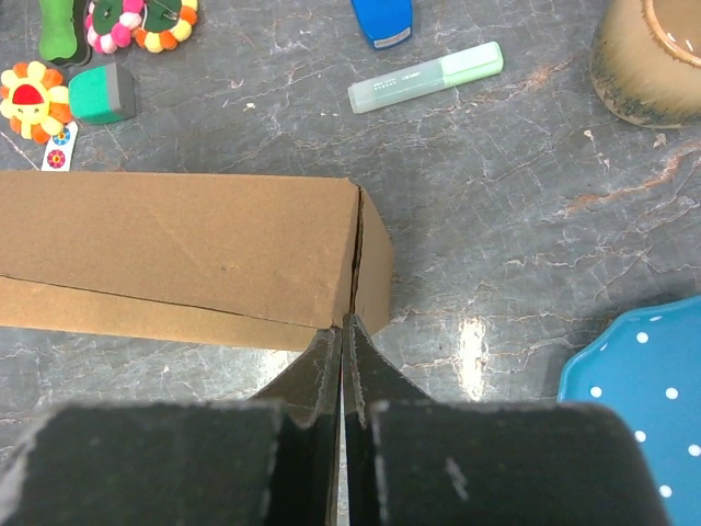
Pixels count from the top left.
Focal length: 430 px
the highlighter near (x=471, y=65) width (real) = 0.023m
est. distance the tan cup near (x=646, y=48) to the highlighter near (x=471, y=65) = 0.113m
point-to-point distance the blue eraser near (x=383, y=19)–the paper box near (x=227, y=260) = 0.256m
the highlighter near (x=471, y=65) real-world length = 0.116m
closer: the tan cup near (x=646, y=48) or the highlighter near (x=471, y=65) = the tan cup
